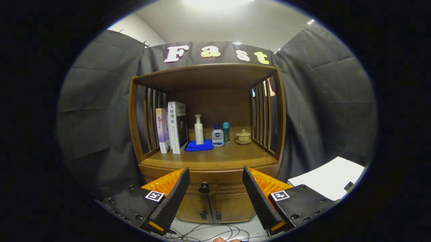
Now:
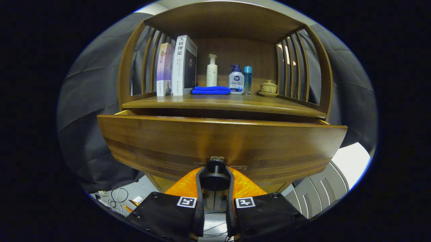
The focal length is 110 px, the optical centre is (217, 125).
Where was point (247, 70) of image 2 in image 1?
[225, 126]
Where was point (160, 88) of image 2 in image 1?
[162, 147]
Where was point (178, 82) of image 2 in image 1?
[176, 144]
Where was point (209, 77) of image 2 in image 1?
[197, 135]
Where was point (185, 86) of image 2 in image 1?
[180, 146]
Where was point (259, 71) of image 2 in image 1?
[236, 120]
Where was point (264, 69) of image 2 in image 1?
[240, 118]
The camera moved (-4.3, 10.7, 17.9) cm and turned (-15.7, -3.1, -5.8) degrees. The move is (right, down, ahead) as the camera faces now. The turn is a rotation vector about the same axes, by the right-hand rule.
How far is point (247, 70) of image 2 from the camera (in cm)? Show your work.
In image 1: (225, 126)
Lens distortion: too large to triangulate
Depth ≈ 37.9 cm
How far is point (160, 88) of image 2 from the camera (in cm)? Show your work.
In image 1: (162, 147)
Lens distortion: too large to triangulate
Depth ≈ 31.5 cm
